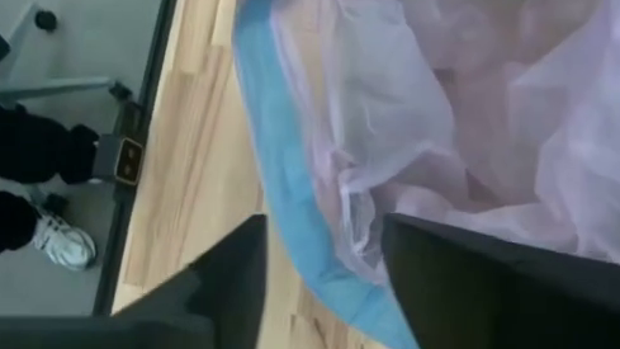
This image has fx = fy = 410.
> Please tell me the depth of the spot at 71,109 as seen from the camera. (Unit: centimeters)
~123.4 cm.
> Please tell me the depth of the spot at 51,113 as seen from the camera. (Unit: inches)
~48.6 in.
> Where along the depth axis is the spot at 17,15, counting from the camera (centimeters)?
~130.0 cm.
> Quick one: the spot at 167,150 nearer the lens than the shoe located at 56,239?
Yes.
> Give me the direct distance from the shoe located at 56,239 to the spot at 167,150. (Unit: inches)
~34.4 in.
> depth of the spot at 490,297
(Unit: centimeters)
~6.6 cm.
